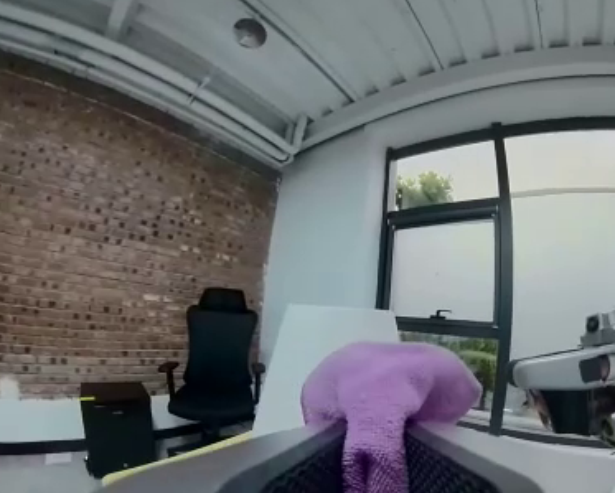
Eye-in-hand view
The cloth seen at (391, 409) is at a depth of 0.08 metres.
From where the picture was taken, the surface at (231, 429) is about 1.78 metres away.
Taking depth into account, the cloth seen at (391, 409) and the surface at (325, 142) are 2.59 metres apart.
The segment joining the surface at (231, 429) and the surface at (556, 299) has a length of 2.61 metres.
